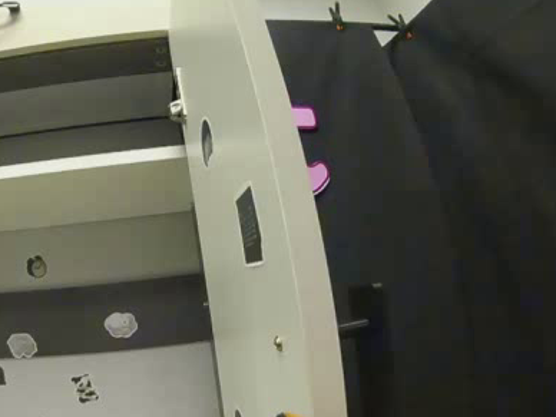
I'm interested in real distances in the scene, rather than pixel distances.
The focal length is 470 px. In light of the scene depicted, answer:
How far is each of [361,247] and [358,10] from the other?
0.860 metres

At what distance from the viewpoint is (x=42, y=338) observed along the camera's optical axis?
1.505 ft

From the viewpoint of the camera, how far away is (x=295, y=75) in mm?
765

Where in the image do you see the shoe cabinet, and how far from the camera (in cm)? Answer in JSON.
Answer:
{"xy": [10, 116], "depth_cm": 41.4}

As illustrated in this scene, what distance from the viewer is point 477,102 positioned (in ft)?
2.230

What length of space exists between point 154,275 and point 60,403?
21.0cm

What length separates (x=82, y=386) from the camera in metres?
0.461

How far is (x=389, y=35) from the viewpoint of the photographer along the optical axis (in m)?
0.875

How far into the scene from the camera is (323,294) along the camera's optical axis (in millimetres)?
134

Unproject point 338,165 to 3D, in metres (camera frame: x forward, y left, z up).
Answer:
(0.735, -0.100, 0.077)

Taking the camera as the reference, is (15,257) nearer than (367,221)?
Yes

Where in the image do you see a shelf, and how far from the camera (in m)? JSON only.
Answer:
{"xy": [10, 195], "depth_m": 0.338}

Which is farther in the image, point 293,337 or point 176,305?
point 176,305

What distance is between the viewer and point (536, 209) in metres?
0.593

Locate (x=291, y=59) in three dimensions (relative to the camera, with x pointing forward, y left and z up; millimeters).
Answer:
(772, -35, 293)

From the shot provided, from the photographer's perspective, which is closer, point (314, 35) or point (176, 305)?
point (176, 305)

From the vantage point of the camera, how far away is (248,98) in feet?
0.507

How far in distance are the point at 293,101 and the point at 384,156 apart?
0.186 metres

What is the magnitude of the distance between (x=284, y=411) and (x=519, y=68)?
0.640m
